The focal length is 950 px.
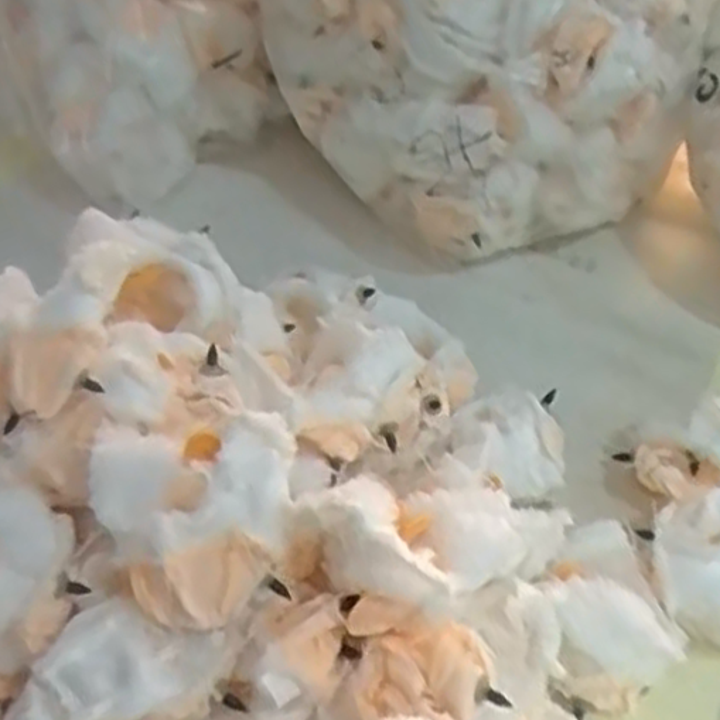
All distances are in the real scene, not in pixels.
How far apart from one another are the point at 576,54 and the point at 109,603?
0.33 m

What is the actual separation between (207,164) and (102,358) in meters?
0.29

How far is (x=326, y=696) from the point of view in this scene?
0.30m

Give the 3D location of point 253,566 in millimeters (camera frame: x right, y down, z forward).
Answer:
(-33, 64, 300)

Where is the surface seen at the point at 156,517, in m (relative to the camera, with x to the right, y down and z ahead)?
(-0.063, 0.048, 0.294)

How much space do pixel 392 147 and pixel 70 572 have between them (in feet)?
0.93

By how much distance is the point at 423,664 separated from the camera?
0.30m

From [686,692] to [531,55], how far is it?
0.28 metres

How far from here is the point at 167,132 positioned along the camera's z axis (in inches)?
21.67

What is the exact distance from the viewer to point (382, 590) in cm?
29.8

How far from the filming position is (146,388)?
326 mm

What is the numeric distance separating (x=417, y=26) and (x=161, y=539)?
29.2 centimetres

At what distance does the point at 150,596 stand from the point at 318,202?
12.52 inches

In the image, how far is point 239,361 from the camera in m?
0.34

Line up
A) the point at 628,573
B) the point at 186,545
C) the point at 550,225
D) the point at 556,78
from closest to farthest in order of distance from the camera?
1. the point at 186,545
2. the point at 628,573
3. the point at 556,78
4. the point at 550,225

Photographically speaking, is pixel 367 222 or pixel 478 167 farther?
pixel 367 222

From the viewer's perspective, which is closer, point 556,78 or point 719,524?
point 719,524

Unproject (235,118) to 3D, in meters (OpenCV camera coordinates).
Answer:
(-0.079, -0.153, 0.584)

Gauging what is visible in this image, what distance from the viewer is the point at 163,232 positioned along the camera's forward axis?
1.254 feet

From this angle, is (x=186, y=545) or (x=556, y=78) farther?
(x=556, y=78)

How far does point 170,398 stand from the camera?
0.33 m

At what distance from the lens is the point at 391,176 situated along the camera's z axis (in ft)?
1.67

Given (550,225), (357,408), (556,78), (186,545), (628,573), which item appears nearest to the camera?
(186,545)
